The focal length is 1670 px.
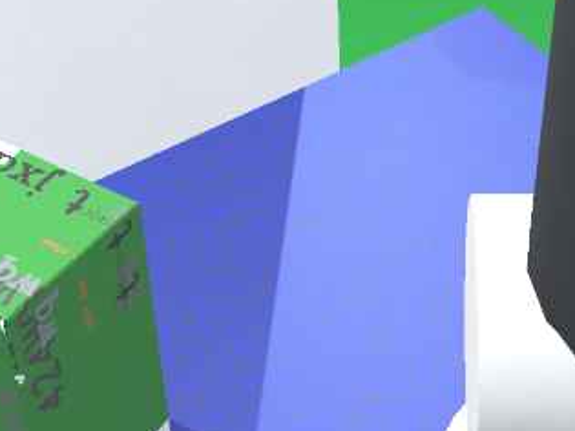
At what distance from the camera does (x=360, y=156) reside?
2.775 ft

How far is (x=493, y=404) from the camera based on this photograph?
54.7 cm

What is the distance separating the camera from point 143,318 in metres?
0.627

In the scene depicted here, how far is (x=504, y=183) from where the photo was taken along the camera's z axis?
0.826 m

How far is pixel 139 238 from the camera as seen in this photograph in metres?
0.604

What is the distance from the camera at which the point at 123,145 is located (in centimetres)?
106.8

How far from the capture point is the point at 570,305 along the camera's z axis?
1.724ft

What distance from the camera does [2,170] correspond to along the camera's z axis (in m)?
0.609
